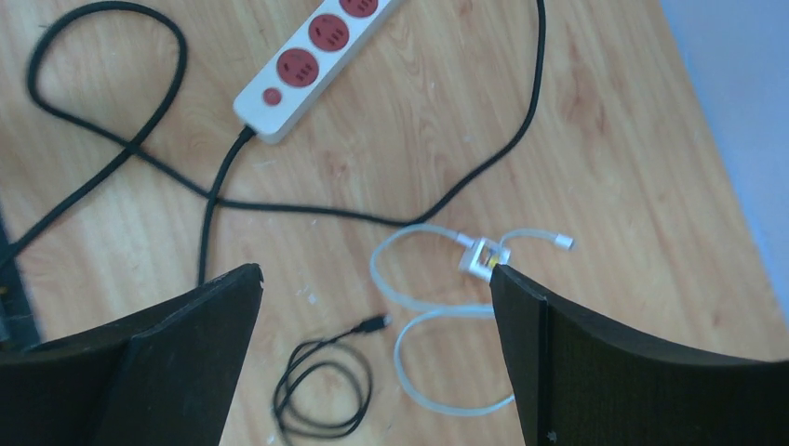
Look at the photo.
**Question:** Would you disagree or agree with calling it a mistake to say the free red socket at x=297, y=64 is right of the gripper from the camera's view?
**Answer:** agree

**Question:** On a centred gripper, which side is a bumper pad against the white power strip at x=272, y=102 least needed, left or right?
**Answer:** right

